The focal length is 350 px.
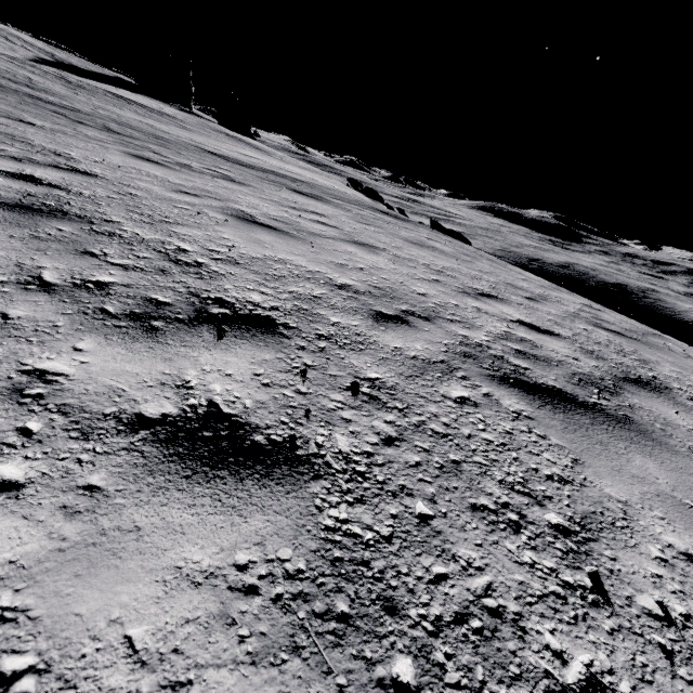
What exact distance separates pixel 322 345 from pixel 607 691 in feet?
5.94

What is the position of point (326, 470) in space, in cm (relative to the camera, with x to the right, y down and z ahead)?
(-8, 48, 134)

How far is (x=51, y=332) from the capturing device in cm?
158

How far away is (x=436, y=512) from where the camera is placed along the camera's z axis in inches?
51.9

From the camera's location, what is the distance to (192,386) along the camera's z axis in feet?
5.05

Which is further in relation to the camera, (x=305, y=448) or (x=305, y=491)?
(x=305, y=448)

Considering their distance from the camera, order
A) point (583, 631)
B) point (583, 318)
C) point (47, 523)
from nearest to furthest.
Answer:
point (47, 523)
point (583, 631)
point (583, 318)

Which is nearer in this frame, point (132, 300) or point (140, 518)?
point (140, 518)

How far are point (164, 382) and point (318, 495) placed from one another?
2.74ft

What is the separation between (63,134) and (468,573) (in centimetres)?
941

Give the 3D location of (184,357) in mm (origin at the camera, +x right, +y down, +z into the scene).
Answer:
(-794, 56, 1700)

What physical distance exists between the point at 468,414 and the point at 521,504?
0.59 m

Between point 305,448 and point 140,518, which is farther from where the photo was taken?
point 305,448

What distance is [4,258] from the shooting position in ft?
6.66

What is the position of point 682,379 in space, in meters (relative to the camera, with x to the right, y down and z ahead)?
(4.06, 0.40, 4.18)

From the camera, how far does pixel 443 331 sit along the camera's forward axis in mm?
3129

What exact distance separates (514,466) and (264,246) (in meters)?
3.29

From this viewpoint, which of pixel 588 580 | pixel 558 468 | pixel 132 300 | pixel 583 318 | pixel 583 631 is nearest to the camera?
pixel 583 631

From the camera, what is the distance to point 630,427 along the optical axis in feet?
8.23

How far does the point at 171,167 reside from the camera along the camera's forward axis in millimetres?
7102

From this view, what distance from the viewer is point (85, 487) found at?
1.02m

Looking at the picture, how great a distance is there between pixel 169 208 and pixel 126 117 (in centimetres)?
1673

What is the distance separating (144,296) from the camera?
2.12 m
